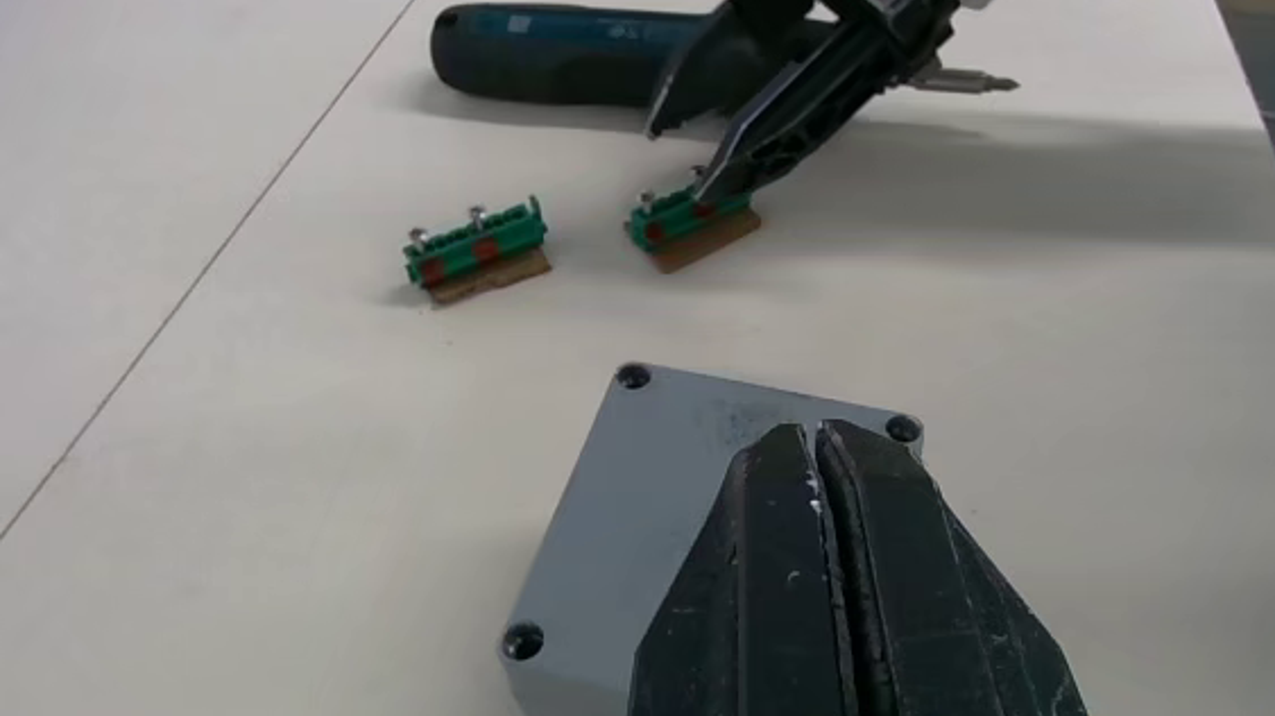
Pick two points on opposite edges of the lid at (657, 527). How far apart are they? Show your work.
True size ≈ 8.2 cm
Endpoints: (510, 682), (787, 392)
Apparent size = √((787 - 510)² + (682 - 392)²) = 401 px
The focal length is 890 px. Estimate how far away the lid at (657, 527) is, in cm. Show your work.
Distance = focal length · true size / apparent size = 890 · 8.2 / 401 = 18.2 cm
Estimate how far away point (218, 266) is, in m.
0.306
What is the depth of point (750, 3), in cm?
30.8
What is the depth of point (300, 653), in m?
0.214
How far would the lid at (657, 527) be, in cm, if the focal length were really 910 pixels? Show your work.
Distance = focal length · true size / apparent size = 910 · 8.2 / 401 = 18.6 cm
